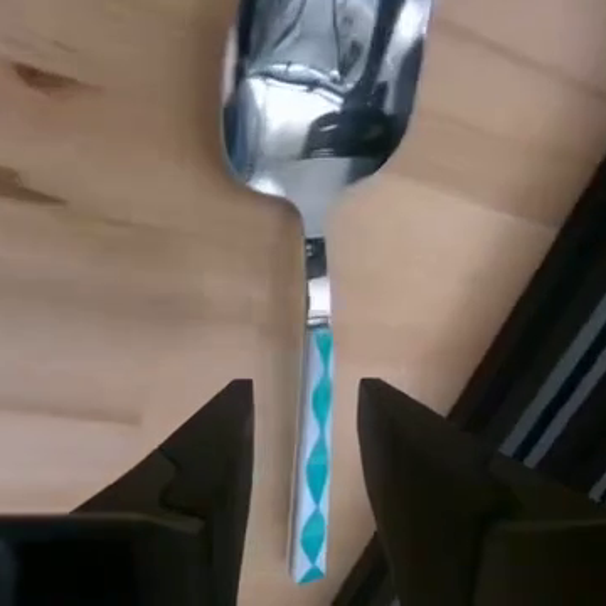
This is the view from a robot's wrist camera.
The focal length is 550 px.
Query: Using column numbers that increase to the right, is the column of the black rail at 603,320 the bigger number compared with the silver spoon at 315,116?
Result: Yes.
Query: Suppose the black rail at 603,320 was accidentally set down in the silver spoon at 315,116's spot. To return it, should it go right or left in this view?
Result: Right.
